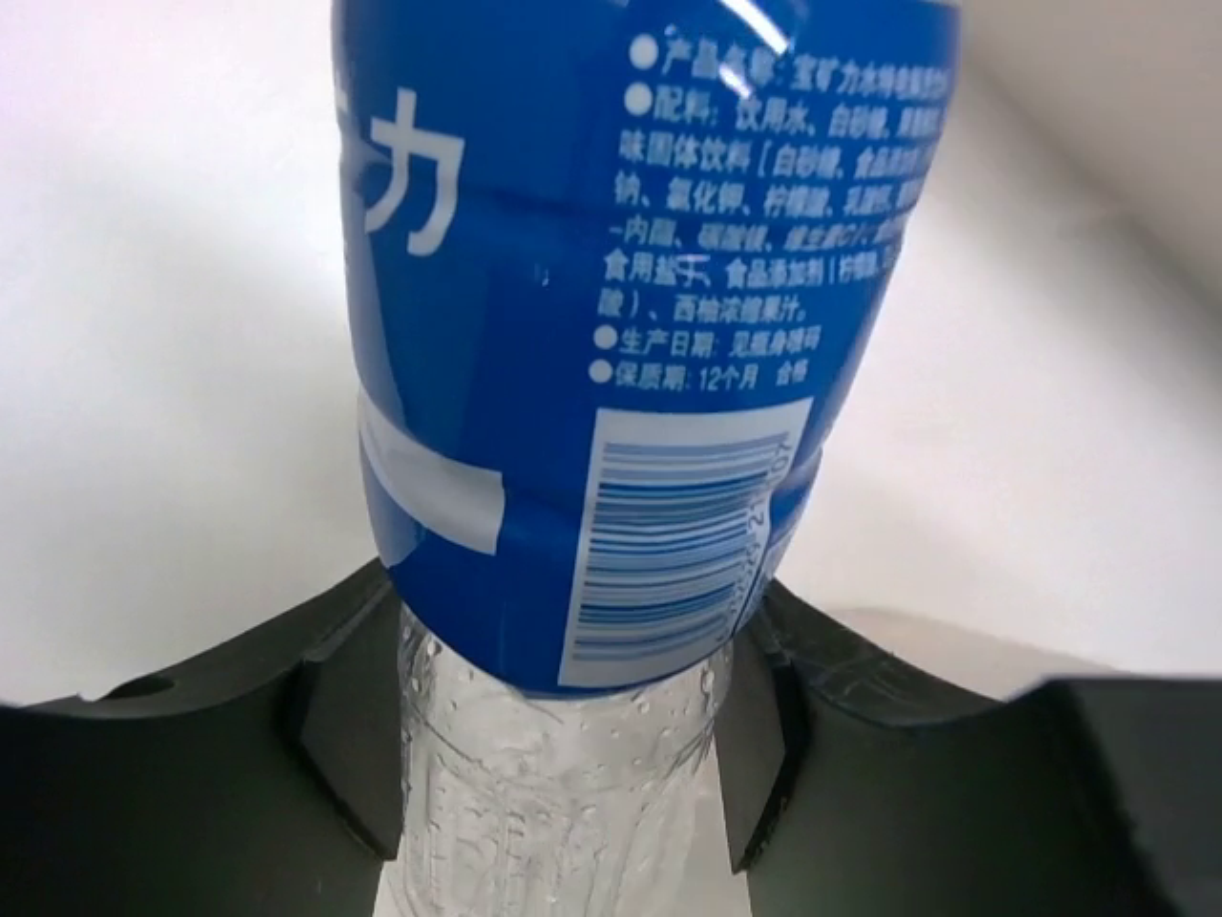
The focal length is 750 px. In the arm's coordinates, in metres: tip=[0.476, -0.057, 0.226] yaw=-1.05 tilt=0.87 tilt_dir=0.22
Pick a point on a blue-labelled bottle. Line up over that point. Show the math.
Blue-labelled bottle: at (631, 325)
Where the gripper would land: (437, 472)
Offset right in the image ≈ -0.015 m, after correcting for the viewing angle (in raw pixels, the point is right of the landing spot)
Offset up in the image ≈ 0.035 m
Image right, in the arm's axes = (cos(yaw), sin(yaw)) = (cos(-1.05), sin(-1.05)) = (0.498, -0.867)
Image up, in the arm's axes = (-sin(yaw), cos(yaw)) = (0.867, 0.498)
Move = offset right × image right + offset up × image up = -0.015 × (0.498, -0.867) + 0.035 × (0.867, 0.498) = (0.023, 0.030) m
Goal = tip + move = (0.476, -0.057) + (0.023, 0.030) = (0.499, -0.027) m
Distance to move = √(0.023² + 0.030²) = 0.038 m
Lined up before the move (within 0.02 m)? 0.038 ≥ 0.02, so no
